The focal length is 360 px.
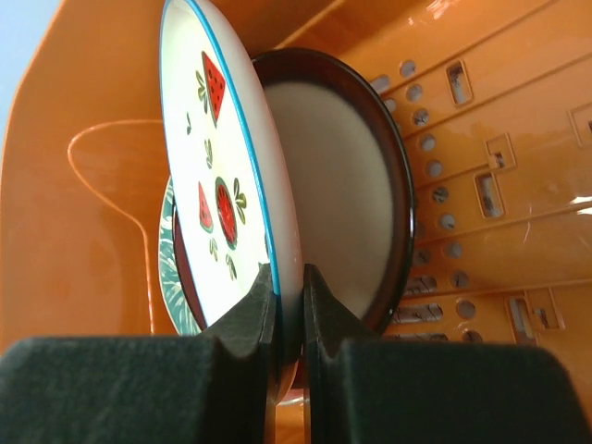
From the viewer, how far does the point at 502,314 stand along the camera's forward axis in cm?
17.7

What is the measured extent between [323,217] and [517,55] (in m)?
0.12

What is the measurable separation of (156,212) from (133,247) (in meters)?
0.04

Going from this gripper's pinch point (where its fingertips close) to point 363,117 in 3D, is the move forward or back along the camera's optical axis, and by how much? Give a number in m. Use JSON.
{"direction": "forward", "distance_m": 0.024}

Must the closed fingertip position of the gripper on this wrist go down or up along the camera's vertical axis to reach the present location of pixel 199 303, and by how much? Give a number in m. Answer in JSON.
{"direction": "down", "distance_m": 0.038}

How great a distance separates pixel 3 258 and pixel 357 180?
0.26 m

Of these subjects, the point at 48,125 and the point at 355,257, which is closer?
the point at 355,257

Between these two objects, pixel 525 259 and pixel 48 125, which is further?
pixel 48 125

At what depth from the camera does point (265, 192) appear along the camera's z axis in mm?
101

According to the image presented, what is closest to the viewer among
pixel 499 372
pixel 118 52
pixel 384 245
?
pixel 499 372

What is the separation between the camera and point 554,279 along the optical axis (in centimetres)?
16.3

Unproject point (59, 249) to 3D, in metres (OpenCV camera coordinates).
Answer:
(-0.185, 0.018, 0.281)

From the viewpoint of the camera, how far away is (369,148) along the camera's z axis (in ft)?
0.56

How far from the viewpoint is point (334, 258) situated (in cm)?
17.7

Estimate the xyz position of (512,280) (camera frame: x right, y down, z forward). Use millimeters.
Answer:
(105, 26, 175)

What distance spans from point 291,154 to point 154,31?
110 mm

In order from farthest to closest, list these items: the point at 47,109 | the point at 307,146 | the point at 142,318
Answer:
the point at 142,318 > the point at 47,109 > the point at 307,146

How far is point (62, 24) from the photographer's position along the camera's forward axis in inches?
7.67

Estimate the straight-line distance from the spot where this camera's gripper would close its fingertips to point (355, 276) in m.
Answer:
0.04

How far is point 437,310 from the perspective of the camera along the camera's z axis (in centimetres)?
20.0

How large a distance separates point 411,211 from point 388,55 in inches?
4.64

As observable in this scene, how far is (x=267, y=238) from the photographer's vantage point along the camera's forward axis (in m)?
0.10

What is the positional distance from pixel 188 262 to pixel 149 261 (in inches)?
2.89

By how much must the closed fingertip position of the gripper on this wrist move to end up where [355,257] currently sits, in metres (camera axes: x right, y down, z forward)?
(0.030, -0.004, 0.024)

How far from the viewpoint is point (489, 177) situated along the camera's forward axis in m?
0.18

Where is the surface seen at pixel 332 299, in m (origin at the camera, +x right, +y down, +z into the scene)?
(0.010, 0.021, 0.103)

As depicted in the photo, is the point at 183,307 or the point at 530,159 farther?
the point at 183,307
